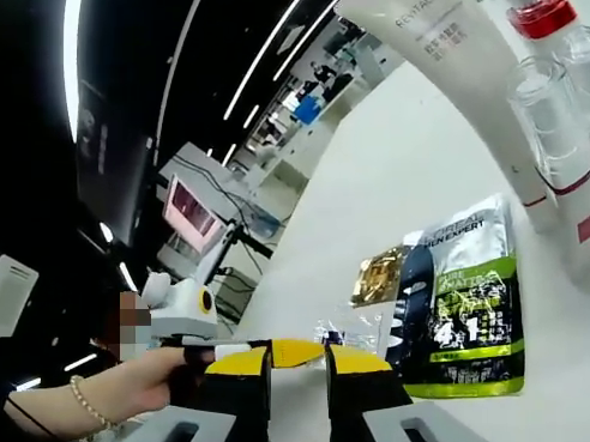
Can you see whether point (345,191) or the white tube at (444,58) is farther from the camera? Point (345,191) is further.
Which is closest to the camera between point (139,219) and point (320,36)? Looks like point (139,219).
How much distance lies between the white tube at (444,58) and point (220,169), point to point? Estimated: 4.973 meters.
